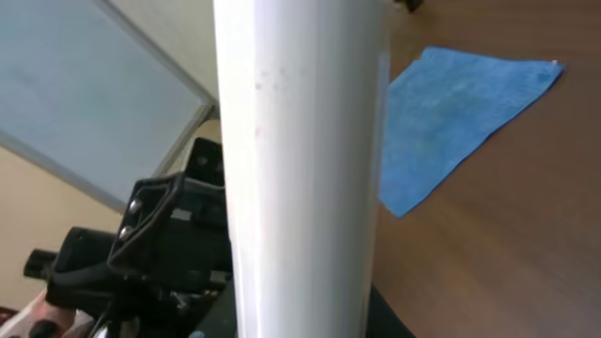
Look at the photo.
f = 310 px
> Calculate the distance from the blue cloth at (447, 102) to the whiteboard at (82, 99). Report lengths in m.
1.287 m
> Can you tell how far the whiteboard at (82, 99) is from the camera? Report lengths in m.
1.183 m
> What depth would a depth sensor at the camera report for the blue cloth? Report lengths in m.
0.520 m
